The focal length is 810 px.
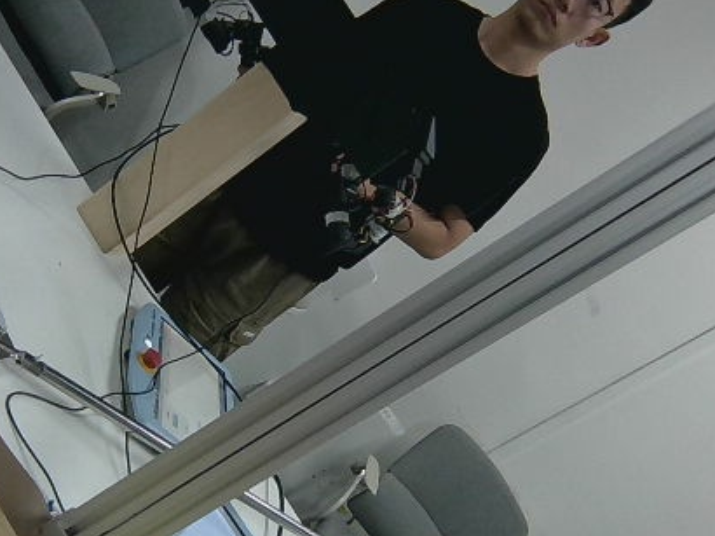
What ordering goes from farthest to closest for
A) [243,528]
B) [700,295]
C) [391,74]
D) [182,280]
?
[700,295] > [182,280] > [391,74] > [243,528]

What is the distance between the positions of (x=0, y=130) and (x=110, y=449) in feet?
1.86

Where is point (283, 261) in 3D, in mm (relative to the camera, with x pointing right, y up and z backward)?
(-153, 14, -1661)

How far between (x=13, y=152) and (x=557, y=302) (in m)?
0.97

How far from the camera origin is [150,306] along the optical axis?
1287 mm

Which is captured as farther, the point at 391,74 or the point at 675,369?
the point at 675,369

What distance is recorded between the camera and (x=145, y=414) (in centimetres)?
106.9

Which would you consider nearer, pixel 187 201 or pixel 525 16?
pixel 187 201

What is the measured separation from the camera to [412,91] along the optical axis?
1209 mm

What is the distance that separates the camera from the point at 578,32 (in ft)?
5.12

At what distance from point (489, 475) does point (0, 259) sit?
170.3 cm

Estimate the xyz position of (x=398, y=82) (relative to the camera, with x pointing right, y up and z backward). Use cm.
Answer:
(5.8, 26.9, -120.9)

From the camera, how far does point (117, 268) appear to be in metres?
1.32

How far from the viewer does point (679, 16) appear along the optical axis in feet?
7.71

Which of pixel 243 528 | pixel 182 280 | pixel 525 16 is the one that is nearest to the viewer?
pixel 243 528

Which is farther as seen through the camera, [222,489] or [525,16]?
[525,16]

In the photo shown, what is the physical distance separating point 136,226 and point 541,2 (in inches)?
33.14

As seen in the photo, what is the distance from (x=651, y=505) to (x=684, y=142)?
2176mm

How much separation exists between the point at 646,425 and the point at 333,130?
1.66m

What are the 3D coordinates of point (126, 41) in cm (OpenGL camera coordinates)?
(-67.1, 65.7, -234.1)

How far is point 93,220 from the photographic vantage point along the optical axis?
51.72 inches

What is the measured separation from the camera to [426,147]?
4.038 ft

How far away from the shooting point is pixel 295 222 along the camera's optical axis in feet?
5.32
